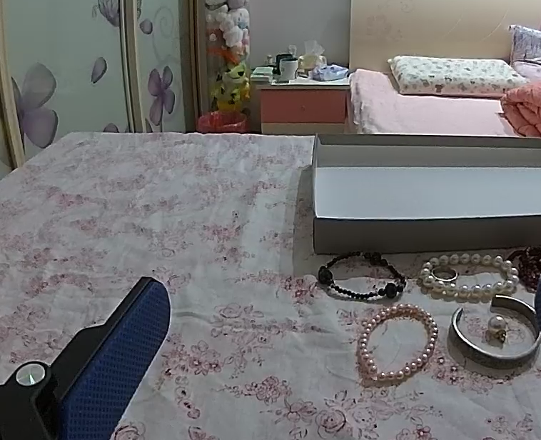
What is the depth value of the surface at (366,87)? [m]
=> Looks like 1.982m.
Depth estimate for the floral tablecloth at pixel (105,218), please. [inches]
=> Estimated at 16.9in.
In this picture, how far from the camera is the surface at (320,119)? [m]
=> Estimated at 2.145m.
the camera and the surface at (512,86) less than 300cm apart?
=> Yes
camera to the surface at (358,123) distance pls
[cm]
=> Roughly 172.4cm.
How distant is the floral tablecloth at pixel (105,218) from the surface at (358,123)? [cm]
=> Straight line: 145.0cm.
